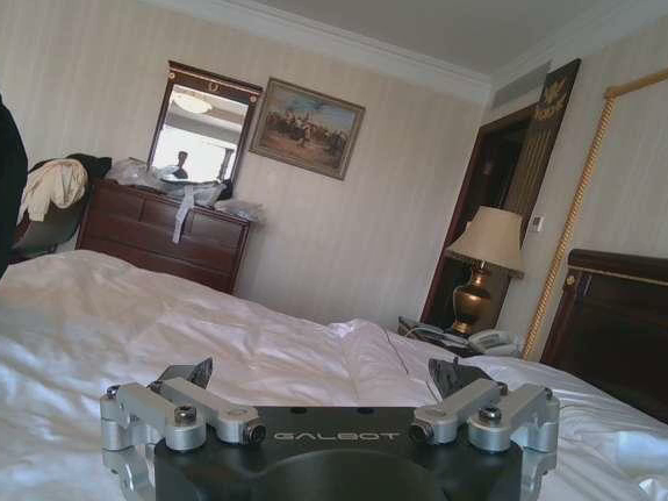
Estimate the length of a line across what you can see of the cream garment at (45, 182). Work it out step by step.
Real size ≈ 27.9 cm
Edges: (38, 170), (58, 206)
Size in pixels = √((58 − 38)² + (206 − 170)²) = 41 px
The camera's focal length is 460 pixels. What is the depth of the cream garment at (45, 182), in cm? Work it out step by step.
Depth = focal length × real size / size in pixels = 460 × 27.9 / 41 = 313.0 cm
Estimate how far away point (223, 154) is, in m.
3.650
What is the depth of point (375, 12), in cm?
318.0
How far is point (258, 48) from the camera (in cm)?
363.2
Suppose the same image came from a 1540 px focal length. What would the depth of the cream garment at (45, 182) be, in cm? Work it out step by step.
Depth = focal length × real size / size in pixels = 1540 × 27.9 / 41 = 1048.0 cm
